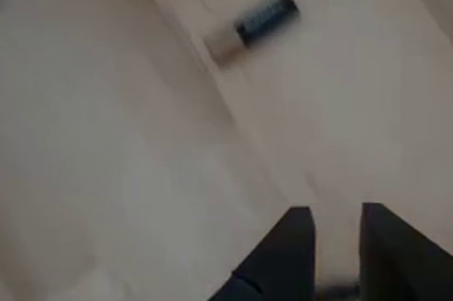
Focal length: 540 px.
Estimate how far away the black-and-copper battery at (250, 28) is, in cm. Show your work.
Real size ≈ 5.0 cm
Edge pixels: (210, 55), (293, 0)
Size in the image = sqrt((293 - 210)^2 + (55 - 0)^2) = 100 px
Depth = focal length * real size / size in the image = 540 * 5.0 / 100 = 27.0 cm
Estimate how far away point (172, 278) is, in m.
0.253
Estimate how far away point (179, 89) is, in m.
0.269
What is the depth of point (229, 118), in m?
0.264
